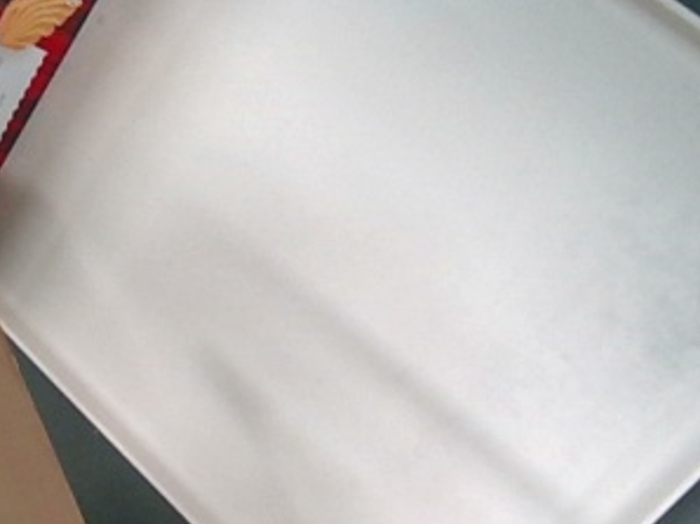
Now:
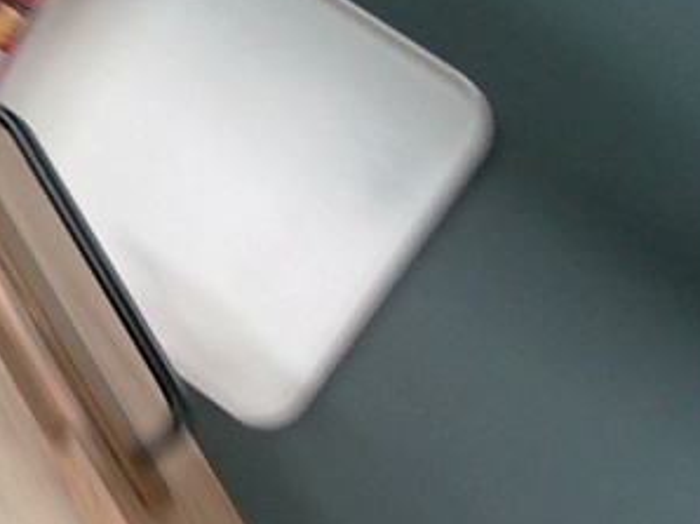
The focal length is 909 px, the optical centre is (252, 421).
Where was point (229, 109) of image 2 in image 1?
[401, 169]
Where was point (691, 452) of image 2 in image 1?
out of view
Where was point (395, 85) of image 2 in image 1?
out of view
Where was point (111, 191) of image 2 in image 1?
[194, 289]
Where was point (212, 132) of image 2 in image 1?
[368, 208]
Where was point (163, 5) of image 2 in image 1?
out of view
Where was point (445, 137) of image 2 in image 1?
out of view
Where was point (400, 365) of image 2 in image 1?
out of view
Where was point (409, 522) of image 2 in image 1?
out of view
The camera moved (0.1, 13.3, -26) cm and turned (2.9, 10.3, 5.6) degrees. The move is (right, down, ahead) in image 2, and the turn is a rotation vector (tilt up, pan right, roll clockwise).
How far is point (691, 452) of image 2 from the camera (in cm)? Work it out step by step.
Match in image 1: out of view, so can't triangulate
Estimated depth ≈ 58.2 cm
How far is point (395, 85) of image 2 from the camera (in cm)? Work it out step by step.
Match in image 1: out of view, so can't triangulate
Estimated depth ≈ 60.0 cm
